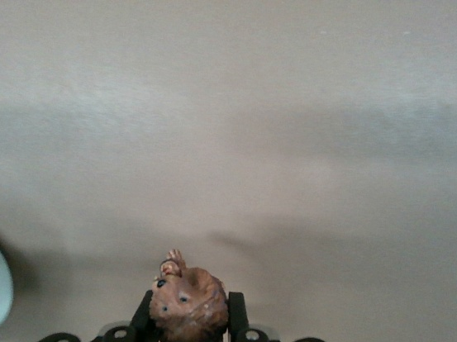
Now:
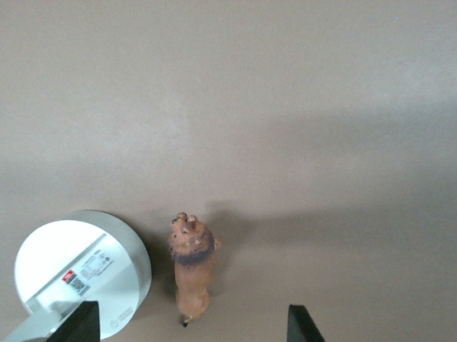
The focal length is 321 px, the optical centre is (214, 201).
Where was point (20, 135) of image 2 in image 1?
out of view
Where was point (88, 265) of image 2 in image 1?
out of view
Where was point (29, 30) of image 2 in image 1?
out of view
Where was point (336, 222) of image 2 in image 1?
[228, 269]
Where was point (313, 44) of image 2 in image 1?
[219, 45]
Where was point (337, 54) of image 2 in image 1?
[247, 62]
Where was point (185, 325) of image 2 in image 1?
out of view
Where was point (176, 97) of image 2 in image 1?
[46, 88]
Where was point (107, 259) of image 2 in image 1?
out of view
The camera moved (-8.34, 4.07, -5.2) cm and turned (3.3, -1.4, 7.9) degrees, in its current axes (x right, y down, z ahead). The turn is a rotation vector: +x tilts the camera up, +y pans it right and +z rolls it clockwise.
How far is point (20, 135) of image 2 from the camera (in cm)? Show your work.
Match in image 1: out of view, so can't triangulate
Depth by eye ~ 29.2 cm
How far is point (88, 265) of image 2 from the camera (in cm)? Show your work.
Match in image 1: out of view, so can't triangulate
Depth by eye ~ 25.9 cm
